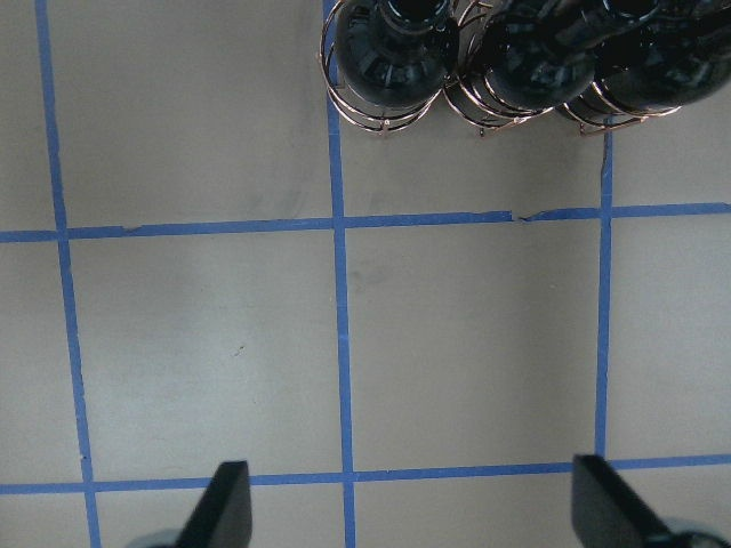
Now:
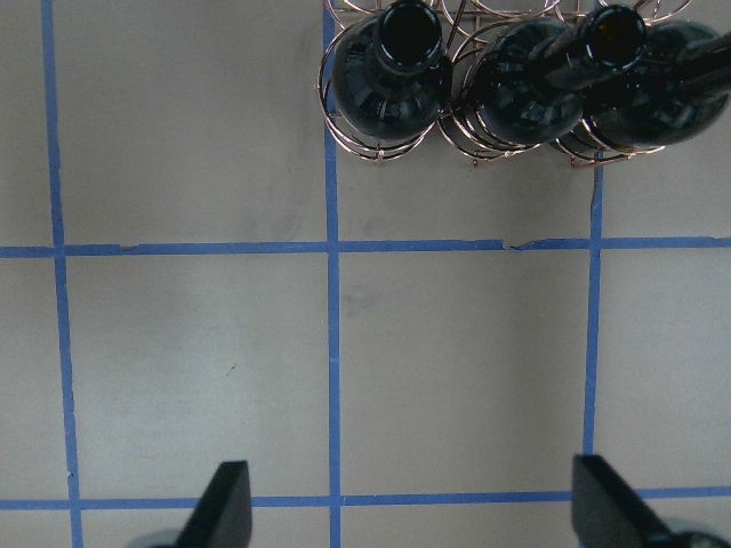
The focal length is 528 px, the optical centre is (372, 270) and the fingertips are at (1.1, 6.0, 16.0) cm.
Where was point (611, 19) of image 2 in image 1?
out of view
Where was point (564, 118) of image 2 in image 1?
[575, 79]
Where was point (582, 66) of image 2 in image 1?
[597, 19]
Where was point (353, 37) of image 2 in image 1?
[356, 1]
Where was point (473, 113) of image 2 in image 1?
[480, 80]
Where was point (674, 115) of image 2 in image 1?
[690, 74]
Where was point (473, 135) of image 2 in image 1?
[480, 101]
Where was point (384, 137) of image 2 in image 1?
[389, 105]
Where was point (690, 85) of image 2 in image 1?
[707, 39]
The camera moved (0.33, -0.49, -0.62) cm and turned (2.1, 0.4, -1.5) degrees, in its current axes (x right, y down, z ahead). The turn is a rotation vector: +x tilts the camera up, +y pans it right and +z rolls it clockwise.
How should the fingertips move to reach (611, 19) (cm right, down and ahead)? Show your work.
Same point in image 1: out of view, so can't triangulate
Depth ≈ 21.5 cm
Right of the camera = (x - centre x) · depth / focal length = (611 - 372) · 21.5 / 528 = 9.7 cm
Down from the camera = (y - centre y) · depth / focal length = (19 - 270) · 21.5 / 528 = -10.2 cm
Offset = (right, down, depth) - fingertips = (9.7, -10.2, 21.5) - (1.1, 6.0, 16.0) = (8.6, -16.2, 5.5) cm
If I closed now, would that point be between the fingertips? no
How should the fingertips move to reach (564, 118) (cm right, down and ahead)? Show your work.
Same point in image 1: (575, 79)
Lens distortion: small
Without the rotation = (575, 79) rotated by (-2.1, -0.4, 1.5) degrees = (573, 106)
Shift in y = 106 - 118 = -12 px
Pixels from centre = 106 - 270 = -164 px
Depth = (focal length · move down - pixels from centre · move ahead) / shift = (528 · (-0.49) - (-164) · (-0.62)) / (-12) = (-258.72 - 101.68) / (-12) = -360.4 / (-12) = 30.0 cm
Right of the camera = (x - centre x) · depth / focal length = (564 - 372) · 30.0 / 528 = 10.9 cm
Down from the camera = (y - centre y) · depth / focal length = (118 - 270) · 30.0 / 528 = -8.6 cm
Offset = (right, down, depth) - fingertips = (10.9, -8.6, 30.0) - (1.1, 6.0, 16.0) = (9.8, -14.6, 14.0) cm
If I closed now, would that point be between the fingertips? no
